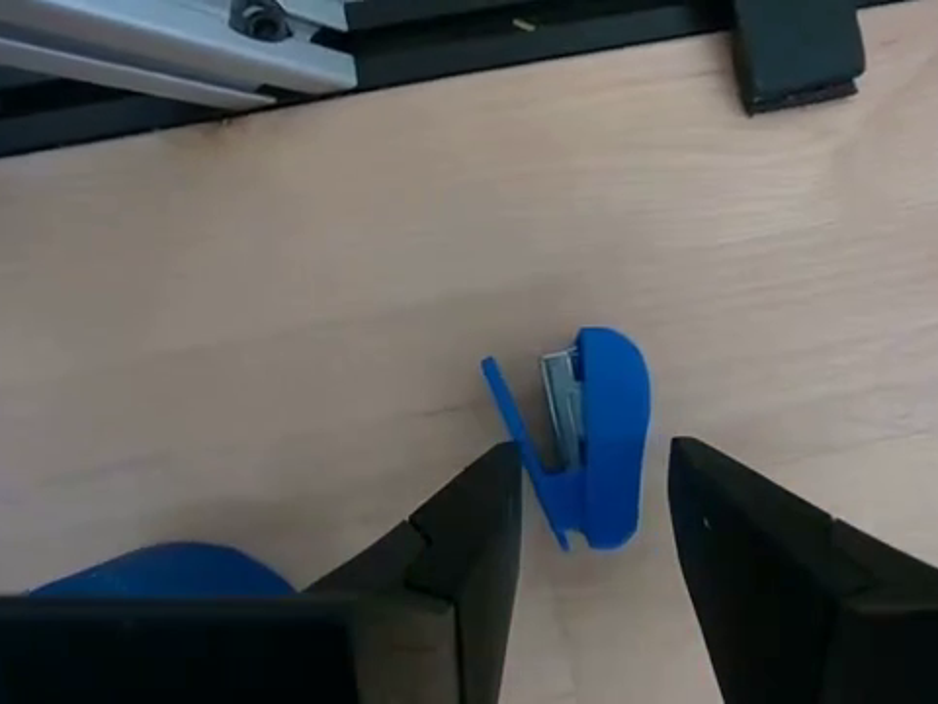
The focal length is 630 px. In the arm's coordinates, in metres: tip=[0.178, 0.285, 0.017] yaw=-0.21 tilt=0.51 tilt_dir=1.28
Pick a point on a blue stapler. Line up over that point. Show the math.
Blue stapler: pixel (604, 401)
Spot straight below the gripper: (589, 463)
Gap right in the image ≈ 0.003 m
Gap up in the image ≈ 0.011 m
Image right, in the arm's axes = (cos(yaw), sin(yaw)) = (cos(-0.21), sin(-0.21)) = (0.978, -0.208)
Image up, in the arm's axes = (-sin(yaw), cos(yaw)) = (0.208, 0.978)
Move = gap right × image right + gap up × image up = 0.003 × (0.978, -0.208) + 0.011 × (0.208, 0.978) = (0.005, 0.010) m
New position = tip + move = (0.178, 0.285) + (0.005, 0.010) = (0.183, 0.295) m
Distance to move = √(0.005² + 0.010²) = 0.011 m
Lined up before the move (within 0.02 m)? 0.011 < 0.02, so yes
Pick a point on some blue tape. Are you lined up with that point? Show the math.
Blue tape: pixel (157, 570)
Spot straight below the gripper: (589, 463)
Gap right in the image ≈ -0.074 m
Gap up in the image ≈ -0.019 m
Image right, in the arm's axes = (cos(yaw), sin(yaw)) = (cos(-0.21), sin(-0.21)) = (0.978, -0.208)
Image up, in the arm's axes = (-sin(yaw), cos(yaw)) = (0.208, 0.978)
Move = gap right × image right + gap up × image up = -0.074 × (0.978, -0.208) + (-0.019) × (0.208, 0.978) = (-0.076, -0.003) m
New position = tip + move = (0.178, 0.285) + (-0.076, -0.003) = (0.102, 0.282) m
Distance to move = √((-0.076)² + (-0.003)²) = 0.076 m
Lined up (within 0.02 m)? 0.076 ≥ 0.02, so no
